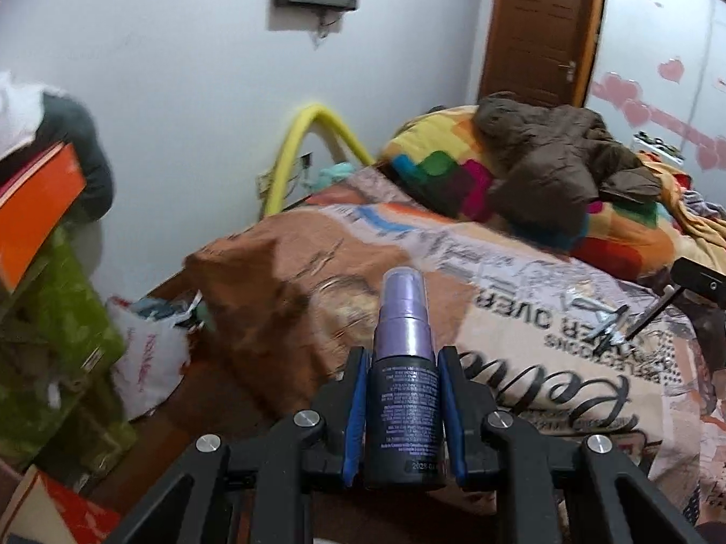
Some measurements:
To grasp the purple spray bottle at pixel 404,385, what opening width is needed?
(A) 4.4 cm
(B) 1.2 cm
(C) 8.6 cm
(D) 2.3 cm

D

